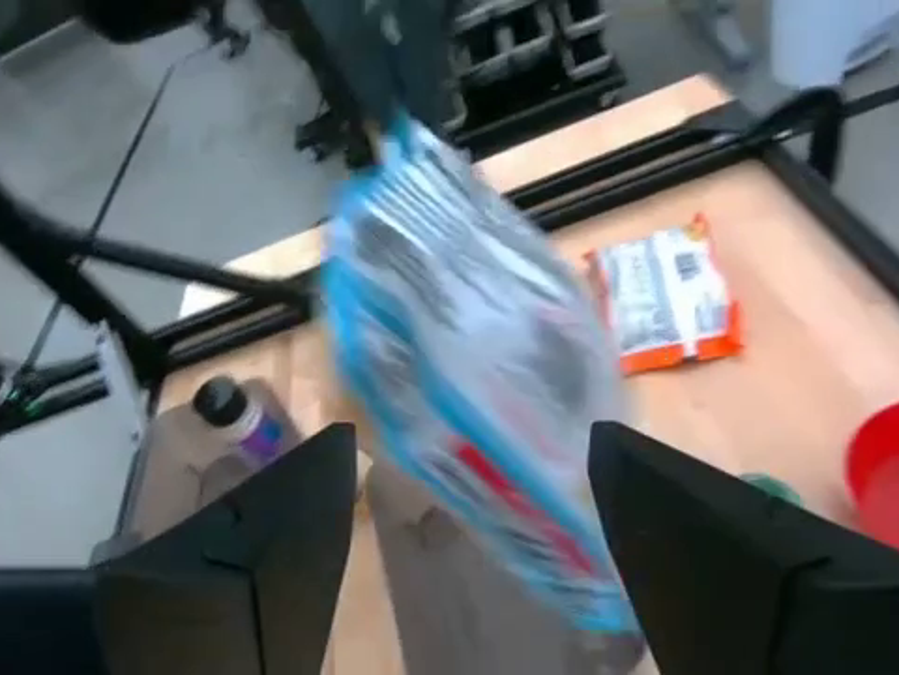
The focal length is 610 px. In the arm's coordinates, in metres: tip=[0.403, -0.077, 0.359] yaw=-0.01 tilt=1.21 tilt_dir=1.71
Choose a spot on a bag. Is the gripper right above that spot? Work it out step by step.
Bag: at (467, 377)
Going straight down, the gripper lands: below the picture
Offset right in the picture ~ -0.001 m
Offset up in the picture ~ 0.023 m
Picture right, in the arm's axes = (cos(yaw), sin(yaw)) = (cos(-0.01), sin(-0.01)) = (1.000, -0.010)
Picture up, in the arm's axes = (-sin(yaw), cos(yaw)) = (0.010, 1.000)
Move = offset right * picture right + offset up * picture up = -0.001 * (1.000, -0.010) + 0.023 * (0.010, 1.000) = (-0.001, 0.023) m
Target = tip + move = (0.403, -0.077) + (-0.001, 0.023) = (0.402, -0.054) m
Distance to move = sqrt((-0.001)**2 + 0.023**2) = 0.023 m
Lined up (within 0.02 m)? 0.023 >= 0.02, so no
